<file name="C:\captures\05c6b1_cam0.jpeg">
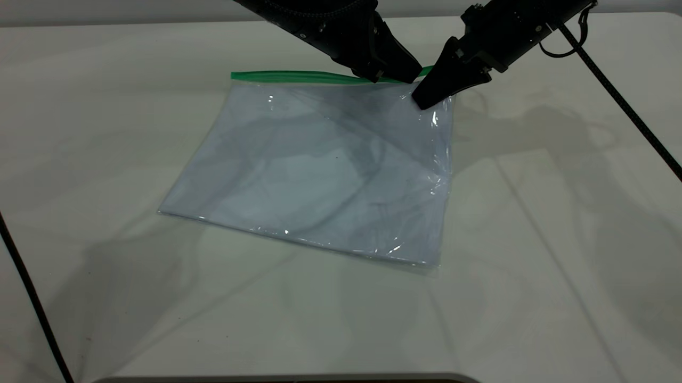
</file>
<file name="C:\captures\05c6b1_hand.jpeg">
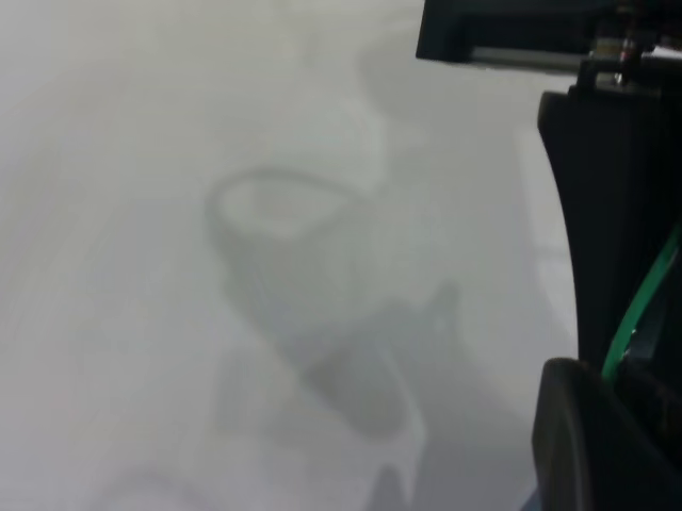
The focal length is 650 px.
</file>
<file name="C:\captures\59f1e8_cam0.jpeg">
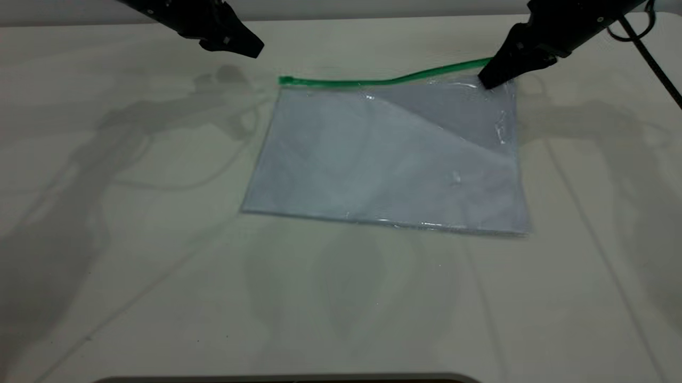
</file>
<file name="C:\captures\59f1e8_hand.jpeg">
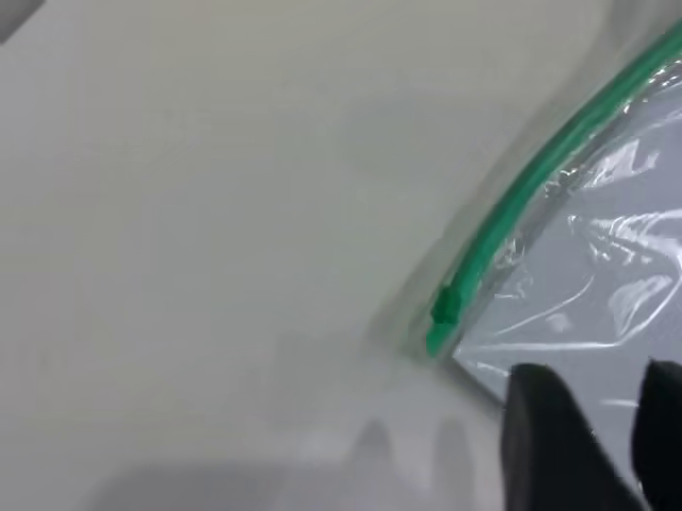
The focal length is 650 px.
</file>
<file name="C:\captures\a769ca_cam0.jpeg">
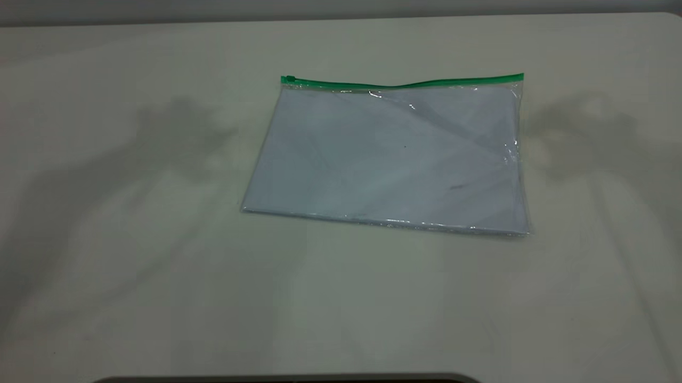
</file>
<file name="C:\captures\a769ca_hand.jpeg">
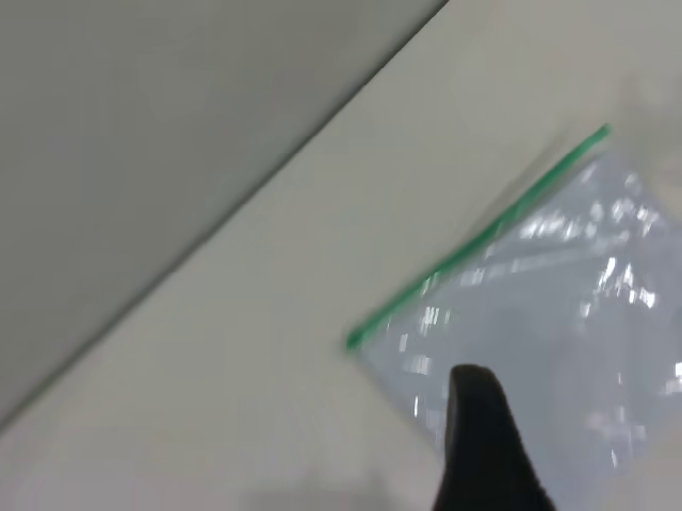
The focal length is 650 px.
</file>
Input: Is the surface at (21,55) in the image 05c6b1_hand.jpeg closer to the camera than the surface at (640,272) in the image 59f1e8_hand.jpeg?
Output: No.
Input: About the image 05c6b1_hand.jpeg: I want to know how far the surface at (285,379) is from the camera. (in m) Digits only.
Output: 0.229
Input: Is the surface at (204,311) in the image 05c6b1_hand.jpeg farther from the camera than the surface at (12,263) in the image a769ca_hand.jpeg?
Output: No.
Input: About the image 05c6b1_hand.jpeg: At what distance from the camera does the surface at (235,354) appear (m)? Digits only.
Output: 0.232
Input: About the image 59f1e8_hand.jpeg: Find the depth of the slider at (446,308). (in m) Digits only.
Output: 0.216
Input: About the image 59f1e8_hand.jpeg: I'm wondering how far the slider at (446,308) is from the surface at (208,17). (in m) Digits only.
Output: 0.140
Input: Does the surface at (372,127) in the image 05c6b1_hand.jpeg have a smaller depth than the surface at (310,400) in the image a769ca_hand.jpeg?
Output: Yes.
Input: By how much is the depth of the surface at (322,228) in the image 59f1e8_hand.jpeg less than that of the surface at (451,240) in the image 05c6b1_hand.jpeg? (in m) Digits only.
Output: 0.039
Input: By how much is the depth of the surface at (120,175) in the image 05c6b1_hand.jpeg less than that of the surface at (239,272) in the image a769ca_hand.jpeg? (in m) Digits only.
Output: 0.346
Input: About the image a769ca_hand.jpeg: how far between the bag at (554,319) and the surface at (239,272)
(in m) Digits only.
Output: 0.285
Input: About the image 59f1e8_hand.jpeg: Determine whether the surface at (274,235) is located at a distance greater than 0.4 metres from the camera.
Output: No.
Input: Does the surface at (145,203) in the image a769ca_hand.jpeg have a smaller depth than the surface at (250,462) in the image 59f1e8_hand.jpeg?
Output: No.
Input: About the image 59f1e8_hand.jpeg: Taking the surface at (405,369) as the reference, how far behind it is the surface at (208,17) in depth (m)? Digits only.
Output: 0.037
